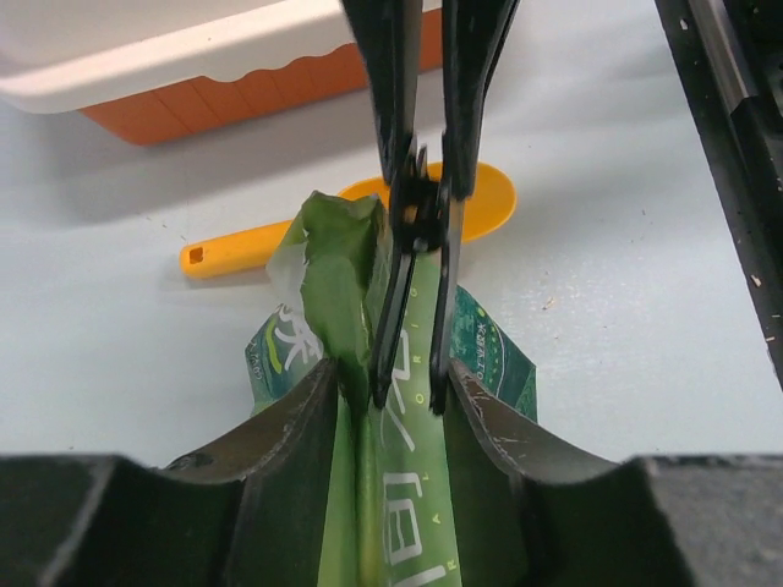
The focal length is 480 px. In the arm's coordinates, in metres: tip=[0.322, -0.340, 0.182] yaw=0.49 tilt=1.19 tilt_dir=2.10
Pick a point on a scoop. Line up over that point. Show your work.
Scoop: pixel (246, 250)
Spot straight below the gripper: (389, 353)
Offset right in the image ≈ -0.114 m
Offset up in the image ≈ 0.101 m
Image right, in the arm's axes = (cos(yaw), sin(yaw)) = (cos(0.49), sin(0.49)) = (0.882, 0.471)
Image up, in the arm's axes = (-sin(yaw), cos(yaw)) = (-0.471, 0.882)
Move = offset right * image right + offset up * image up = -0.114 * (0.882, 0.471) + 0.101 * (-0.471, 0.882) = (-0.148, 0.035) m
Target = tip + move = (0.322, -0.340) + (-0.148, 0.035) = (0.174, -0.305) m
Distance to move = sqrt((-0.148)^2 + 0.035^2) = 0.152 m
Already lined up (within 0.02 m)? 0.152 >= 0.02, so no
